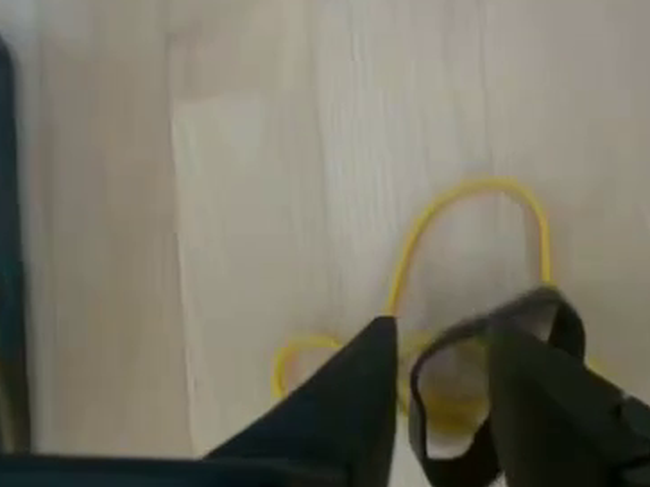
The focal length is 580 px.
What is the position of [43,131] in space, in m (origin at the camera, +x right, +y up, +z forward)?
(-0.091, 0.037, 0.199)

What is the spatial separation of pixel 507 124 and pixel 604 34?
1.27 inches

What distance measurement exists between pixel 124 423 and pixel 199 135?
0.092 m

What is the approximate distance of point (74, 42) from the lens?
196 millimetres

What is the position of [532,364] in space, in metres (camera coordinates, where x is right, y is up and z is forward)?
(0.031, -0.018, 0.084)

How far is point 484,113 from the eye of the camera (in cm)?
15.0

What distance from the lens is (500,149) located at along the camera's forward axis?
0.148 meters

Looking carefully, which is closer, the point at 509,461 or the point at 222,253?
the point at 509,461

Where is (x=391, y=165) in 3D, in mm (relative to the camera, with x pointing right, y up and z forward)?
(19, 21, 158)

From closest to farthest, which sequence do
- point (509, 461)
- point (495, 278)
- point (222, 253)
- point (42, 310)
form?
1. point (509, 461)
2. point (495, 278)
3. point (222, 253)
4. point (42, 310)

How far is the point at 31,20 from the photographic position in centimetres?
20.2

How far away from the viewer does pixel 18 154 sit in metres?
0.201

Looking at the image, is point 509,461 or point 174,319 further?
point 174,319

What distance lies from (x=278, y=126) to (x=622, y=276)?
0.334ft

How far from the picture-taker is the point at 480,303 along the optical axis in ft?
0.487

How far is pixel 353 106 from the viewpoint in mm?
162

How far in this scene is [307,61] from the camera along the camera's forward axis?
16.8 cm

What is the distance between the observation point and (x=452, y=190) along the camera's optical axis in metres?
0.152

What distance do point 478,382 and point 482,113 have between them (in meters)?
0.070

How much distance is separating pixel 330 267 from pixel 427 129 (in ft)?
0.152

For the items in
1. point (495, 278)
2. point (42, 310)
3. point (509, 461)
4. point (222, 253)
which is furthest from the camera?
point (42, 310)

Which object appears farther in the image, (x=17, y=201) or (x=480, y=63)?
(x=17, y=201)

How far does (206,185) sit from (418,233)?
0.216 ft
